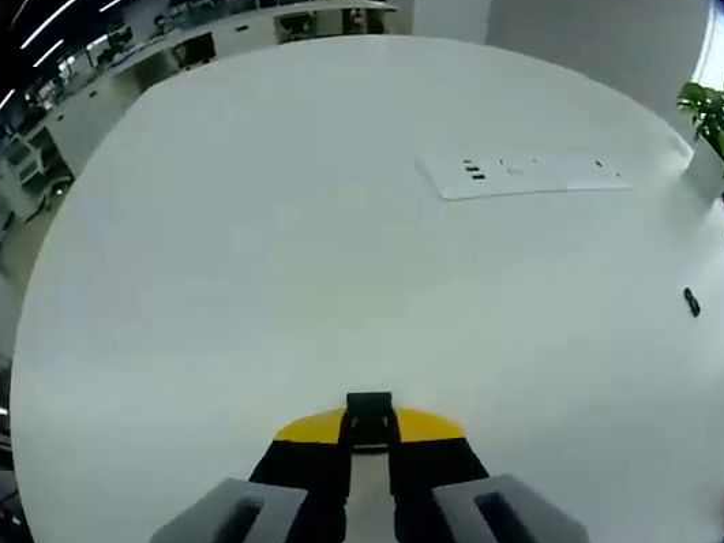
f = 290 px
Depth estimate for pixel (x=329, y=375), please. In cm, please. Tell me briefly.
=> 13.0 cm or so.
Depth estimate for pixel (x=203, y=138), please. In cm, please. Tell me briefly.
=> 24.9 cm or so.
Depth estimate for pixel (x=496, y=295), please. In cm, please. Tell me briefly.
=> 15.3 cm or so.
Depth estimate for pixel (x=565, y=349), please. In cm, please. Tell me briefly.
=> 13.3 cm or so.
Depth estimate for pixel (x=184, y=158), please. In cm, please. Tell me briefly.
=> 23.1 cm or so.
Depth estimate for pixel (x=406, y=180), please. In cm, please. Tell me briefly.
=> 20.3 cm or so.
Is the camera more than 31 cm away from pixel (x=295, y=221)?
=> Nope.
